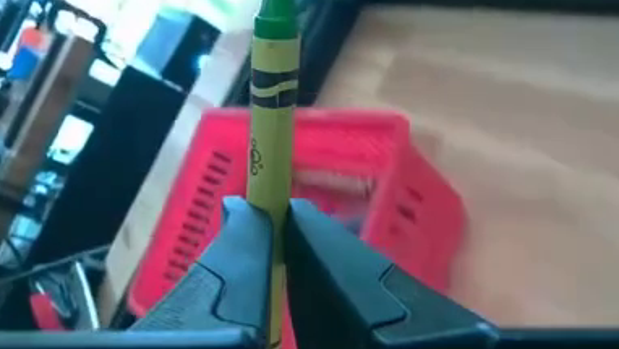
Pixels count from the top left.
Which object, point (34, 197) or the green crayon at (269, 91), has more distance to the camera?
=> Point (34, 197).
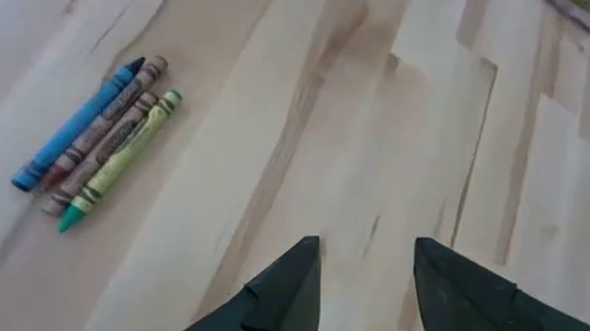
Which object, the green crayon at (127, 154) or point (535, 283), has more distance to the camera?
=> Point (535, 283).
